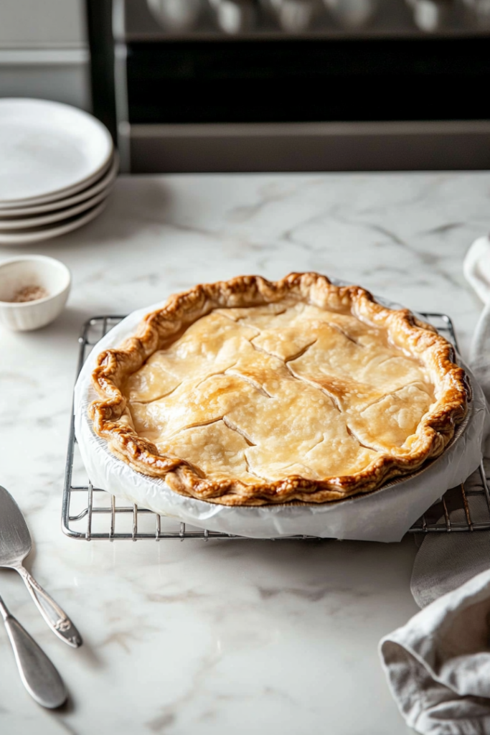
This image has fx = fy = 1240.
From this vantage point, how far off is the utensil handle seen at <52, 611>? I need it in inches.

around 30.2 in

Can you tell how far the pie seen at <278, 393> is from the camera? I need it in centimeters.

around 83.8 cm

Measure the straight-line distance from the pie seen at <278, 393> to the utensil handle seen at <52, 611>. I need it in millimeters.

around 206 mm

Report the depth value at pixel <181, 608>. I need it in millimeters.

around 779 mm

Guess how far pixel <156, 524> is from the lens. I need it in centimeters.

around 82.6 cm

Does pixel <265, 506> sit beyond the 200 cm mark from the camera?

no

